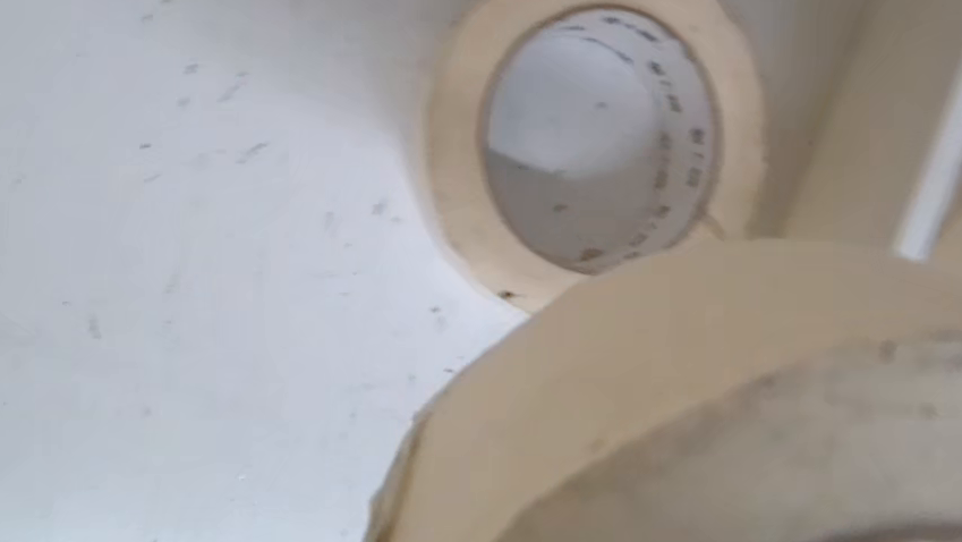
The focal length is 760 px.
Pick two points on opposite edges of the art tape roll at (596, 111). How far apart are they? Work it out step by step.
True size ≈ 11.3 cm
Edges: (426, 171), (753, 56)
Size in the image = √((753 − 426)² + (171 − 56)²) = 347 px
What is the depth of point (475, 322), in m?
0.274
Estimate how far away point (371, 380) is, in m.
0.269
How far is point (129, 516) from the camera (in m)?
0.258
